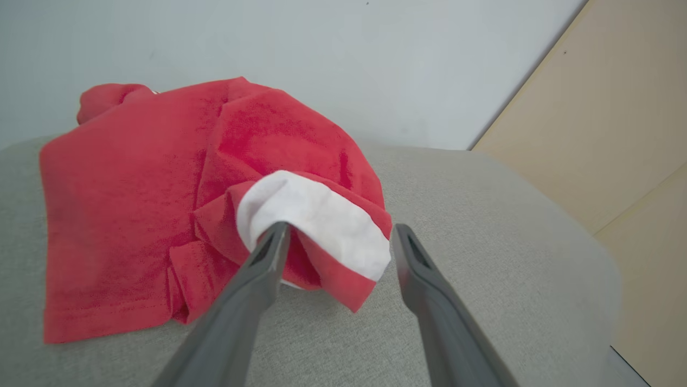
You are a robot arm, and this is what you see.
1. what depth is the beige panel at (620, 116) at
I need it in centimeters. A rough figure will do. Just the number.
60
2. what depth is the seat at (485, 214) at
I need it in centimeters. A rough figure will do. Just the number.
38
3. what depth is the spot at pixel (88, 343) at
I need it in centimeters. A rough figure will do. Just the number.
14
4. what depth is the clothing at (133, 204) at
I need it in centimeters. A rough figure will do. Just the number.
14
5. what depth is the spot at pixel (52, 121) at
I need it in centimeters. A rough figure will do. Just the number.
42
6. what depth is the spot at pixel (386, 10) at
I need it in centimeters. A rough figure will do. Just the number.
58
